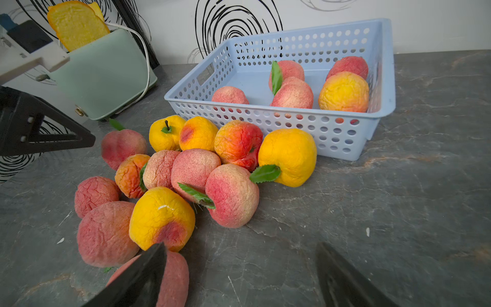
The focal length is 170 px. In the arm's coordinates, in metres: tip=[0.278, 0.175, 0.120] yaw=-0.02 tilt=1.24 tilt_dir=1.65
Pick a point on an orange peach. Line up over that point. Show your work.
Orange peach: pixel (126, 177)
Where the gripper would land: (271, 286)
Offset right in the image ≈ -0.195 m
Offset up in the image ≈ 0.124 m
Image right, in the arm's axes = (cos(yaw), sin(yaw)) = (cos(-0.02), sin(-0.02)) = (1.000, -0.020)
Image up, in the arm's axes = (-sin(yaw), cos(yaw)) = (0.020, 1.000)
Move = offset right * image right + offset up * image up = -0.195 * (1.000, -0.020) + 0.124 * (0.020, 1.000) = (-0.193, 0.128) m
Target = tip + move = (0.278, 0.175) + (-0.193, 0.128) = (0.085, 0.303) m
Distance to move = sqrt((-0.193)^2 + 0.128^2) = 0.232 m
Lined up before the move (within 0.02 m)? 0.232 >= 0.02, so no
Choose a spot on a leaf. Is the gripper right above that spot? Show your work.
Leaf: pixel (266, 173)
Where the gripper would land: (271, 286)
Offset right in the image ≈ 0.013 m, after correcting for the viewing angle (in raw pixels, the point is left of the landing spot)
Offset up in the image ≈ 0.096 m
Image right, in the arm's axes = (cos(yaw), sin(yaw)) = (cos(-0.02), sin(-0.02)) = (1.000, -0.020)
Image up, in the arm's axes = (-sin(yaw), cos(yaw)) = (0.020, 1.000)
Move = offset right * image right + offset up * image up = 0.013 * (1.000, -0.020) + 0.096 * (0.020, 1.000) = (0.015, 0.096) m
Target = tip + move = (0.278, 0.175) + (0.015, 0.096) = (0.293, 0.271) m
Distance to move = sqrt(0.015^2 + 0.096^2) = 0.097 m
Lined up (within 0.02 m)? 0.097 >= 0.02, so no
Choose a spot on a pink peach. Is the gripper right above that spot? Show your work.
Pink peach: pixel (98, 191)
Where the gripper would land: (271, 286)
Offset right in the image ≈ -0.240 m
Offset up in the image ≈ 0.109 m
Image right, in the arm's axes = (cos(yaw), sin(yaw)) = (cos(-0.02), sin(-0.02)) = (1.000, -0.020)
Image up, in the arm's axes = (-sin(yaw), cos(yaw)) = (0.020, 1.000)
Move = offset right * image right + offset up * image up = -0.240 * (1.000, -0.020) + 0.109 * (0.020, 1.000) = (-0.238, 0.114) m
Target = tip + move = (0.278, 0.175) + (-0.238, 0.114) = (0.040, 0.289) m
Distance to move = sqrt((-0.238)^2 + 0.114^2) = 0.264 m
Lined up (within 0.02 m)? 0.264 >= 0.02, so no
